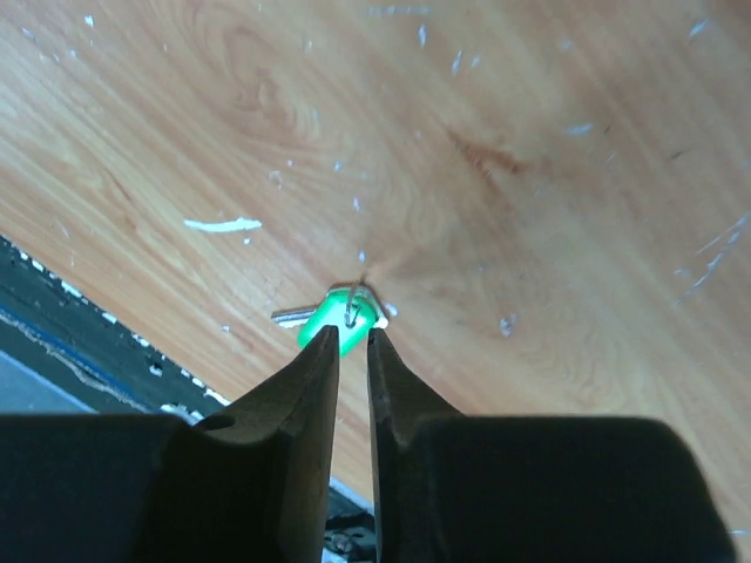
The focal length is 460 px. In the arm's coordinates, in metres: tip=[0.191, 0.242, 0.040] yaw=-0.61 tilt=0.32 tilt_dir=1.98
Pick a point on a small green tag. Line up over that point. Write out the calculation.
Small green tag: at (332, 310)
Going straight down, the gripper lands at: (375, 285)
Gap right in the picture ~ -0.016 m
Gap up in the picture ~ -0.012 m
Picture right, in the arm's axes = (cos(yaw), sin(yaw)) = (cos(-0.61), sin(-0.61)) = (0.820, -0.573)
Picture up, in the arm's axes = (-sin(yaw), cos(yaw)) = (0.573, 0.820)
Move = gap right * picture right + gap up * picture up = -0.016 * (0.820, -0.573) + (-0.012) * (0.573, 0.820) = (-0.020, -0.001) m
Target = tip + move = (0.191, 0.242) + (-0.020, -0.001) = (0.171, 0.241) m
Length of the move = sqrt((-0.020)**2 + (-0.001)**2) = 0.02002 m
Lined up to begin with (within 0.02 m)? 0.02002 >= 0.02, so no
